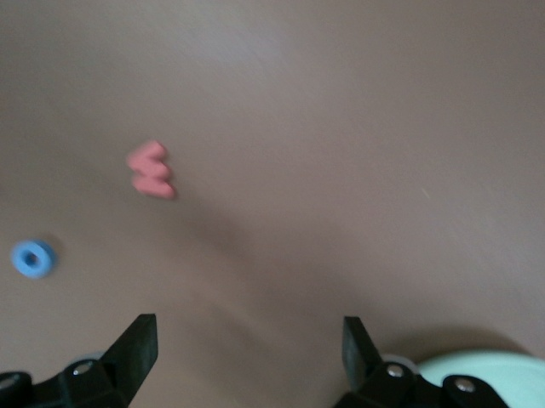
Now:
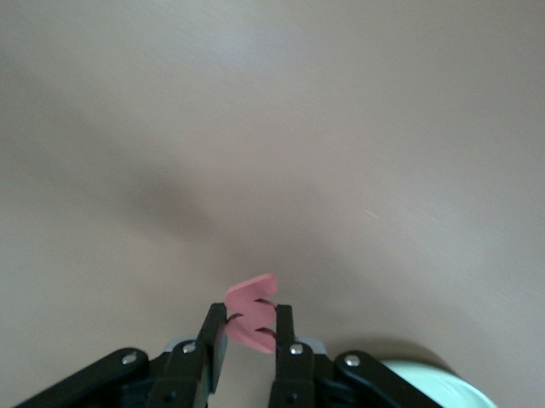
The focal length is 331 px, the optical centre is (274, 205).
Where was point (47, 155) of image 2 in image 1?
[109, 166]
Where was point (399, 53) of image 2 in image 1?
[430, 32]
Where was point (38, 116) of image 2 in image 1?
[101, 131]
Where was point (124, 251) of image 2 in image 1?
[182, 252]
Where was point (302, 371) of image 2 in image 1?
on the gripper
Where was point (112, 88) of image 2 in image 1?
[165, 98]
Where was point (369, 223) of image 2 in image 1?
[421, 204]
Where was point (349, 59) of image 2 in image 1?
[382, 45]
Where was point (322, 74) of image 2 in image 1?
[357, 62]
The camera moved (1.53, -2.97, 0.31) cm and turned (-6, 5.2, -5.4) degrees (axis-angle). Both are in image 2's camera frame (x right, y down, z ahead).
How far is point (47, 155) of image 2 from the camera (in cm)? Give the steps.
Match in image 1: (109, 166)
Lens distortion: small
Without the rotation = (109, 166) rotated by (6, -5.2, 5.4) degrees = (72, 109)
Parallax in y = 109 − 155 = -46 px
Pixels from centre = 109 − 205 = -96 px
Depth = (focal length × move down − pixels from centre × move ahead) ÷ parallax = (331 × (-2.97) − (-96) × 0.31) ÷ (-46) = (-983.07 − (-29.76)) ÷ (-46) = -953.31 ÷ (-46) = 20.7 cm
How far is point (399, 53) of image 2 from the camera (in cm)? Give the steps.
Match in image 1: (430, 32)
Lens distortion: small
Without the rotation = (430, 32) rotated by (6, -5.2, 5.4) degrees = (420, 8)
Parallax in y = 8 − 53 = -45 px
Pixels from centre = 8 − 205 = -197 px
Depth = (focal length × move down − pixels from centre × move ahead) ÷ parallax = (331 × (-2.97) − (-197) × 0.31) ÷ (-45) = (-983.07 − (-61.07)) ÷ (-45) = -922 ÷ (-45) = 20.5 cm
